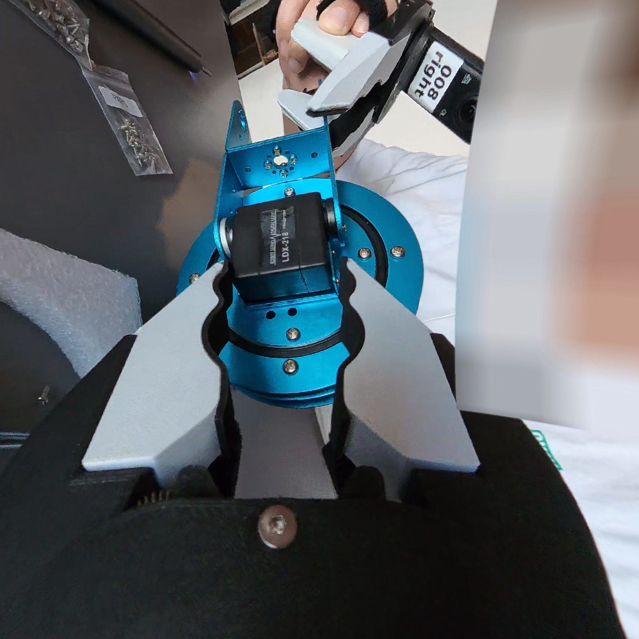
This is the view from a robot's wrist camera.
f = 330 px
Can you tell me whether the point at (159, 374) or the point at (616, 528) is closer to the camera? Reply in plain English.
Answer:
It looks like the point at (159, 374) is nearer.
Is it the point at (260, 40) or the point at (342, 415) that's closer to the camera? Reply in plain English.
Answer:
The point at (342, 415) is closer to the camera.
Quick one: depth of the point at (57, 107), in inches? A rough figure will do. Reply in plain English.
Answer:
About 5 inches.
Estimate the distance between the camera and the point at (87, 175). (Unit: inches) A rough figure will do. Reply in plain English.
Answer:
The depth is 5 inches.
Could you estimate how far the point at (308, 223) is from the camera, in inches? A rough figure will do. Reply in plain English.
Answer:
Roughly 5 inches from the viewpoint.
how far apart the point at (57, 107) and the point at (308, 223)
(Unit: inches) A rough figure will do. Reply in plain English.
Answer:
Approximately 5 inches.
